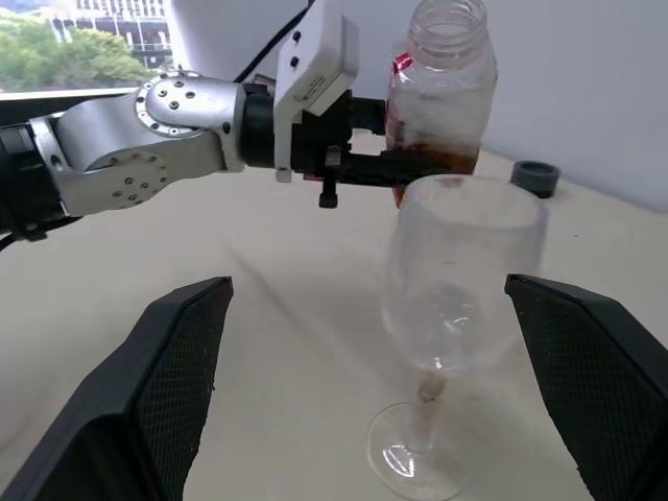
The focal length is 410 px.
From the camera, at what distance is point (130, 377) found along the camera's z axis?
0.06 metres

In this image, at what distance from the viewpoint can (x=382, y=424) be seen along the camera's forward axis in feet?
0.90

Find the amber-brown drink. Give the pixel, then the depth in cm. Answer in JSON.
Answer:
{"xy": [460, 163], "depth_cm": 26.1}

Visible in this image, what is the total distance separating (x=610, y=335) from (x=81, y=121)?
272 mm

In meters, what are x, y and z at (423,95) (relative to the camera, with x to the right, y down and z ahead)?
(0.053, -0.087, 0.229)

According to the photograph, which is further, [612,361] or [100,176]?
[100,176]

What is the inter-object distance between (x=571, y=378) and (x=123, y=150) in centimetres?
24.4

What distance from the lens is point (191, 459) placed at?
0.07 m

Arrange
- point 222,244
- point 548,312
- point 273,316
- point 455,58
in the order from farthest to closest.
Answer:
point 222,244, point 273,316, point 455,58, point 548,312

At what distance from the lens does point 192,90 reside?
10.01 inches

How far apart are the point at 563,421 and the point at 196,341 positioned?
7.3cm

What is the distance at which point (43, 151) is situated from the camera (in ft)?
0.77

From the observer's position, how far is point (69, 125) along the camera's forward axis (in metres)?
0.24

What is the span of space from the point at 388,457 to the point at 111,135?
256 millimetres

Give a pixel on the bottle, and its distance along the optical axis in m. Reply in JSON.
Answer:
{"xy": [438, 84], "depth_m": 0.224}

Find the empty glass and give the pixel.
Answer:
(459, 282)

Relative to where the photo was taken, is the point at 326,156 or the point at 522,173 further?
the point at 522,173

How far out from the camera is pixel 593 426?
0.234ft

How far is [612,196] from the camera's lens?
0.59 meters

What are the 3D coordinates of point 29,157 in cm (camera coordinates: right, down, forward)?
(-17.1, -5.4, 23.4)
